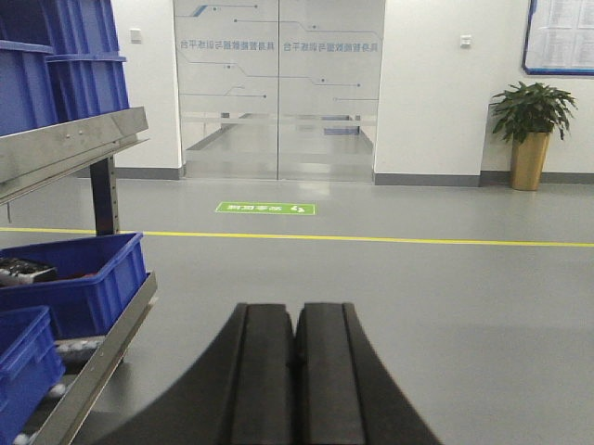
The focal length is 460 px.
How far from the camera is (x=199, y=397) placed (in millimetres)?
87

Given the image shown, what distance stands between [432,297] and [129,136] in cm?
155.1

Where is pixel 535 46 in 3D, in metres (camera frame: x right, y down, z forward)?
(2.208, -1.410, 4.144)

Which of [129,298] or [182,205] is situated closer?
[129,298]

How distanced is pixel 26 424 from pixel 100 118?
667 millimetres

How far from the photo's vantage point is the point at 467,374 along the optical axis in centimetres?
161.0

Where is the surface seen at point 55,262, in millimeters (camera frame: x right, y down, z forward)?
(-745, 191, 1447)

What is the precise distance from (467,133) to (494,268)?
2005 mm

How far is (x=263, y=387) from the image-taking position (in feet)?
0.30

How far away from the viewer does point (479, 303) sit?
6.908 feet

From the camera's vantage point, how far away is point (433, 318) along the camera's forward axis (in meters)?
1.97

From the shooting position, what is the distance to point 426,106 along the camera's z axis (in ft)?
13.51

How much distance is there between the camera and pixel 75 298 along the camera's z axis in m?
1.14

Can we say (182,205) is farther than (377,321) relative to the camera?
Yes

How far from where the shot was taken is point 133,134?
4.348 ft

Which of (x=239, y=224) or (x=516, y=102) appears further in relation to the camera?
(x=516, y=102)

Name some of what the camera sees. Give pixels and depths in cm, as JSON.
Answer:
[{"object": "metal rack", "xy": [79, 149], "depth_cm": 96.6}]

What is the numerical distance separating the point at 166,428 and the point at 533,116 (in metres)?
4.45
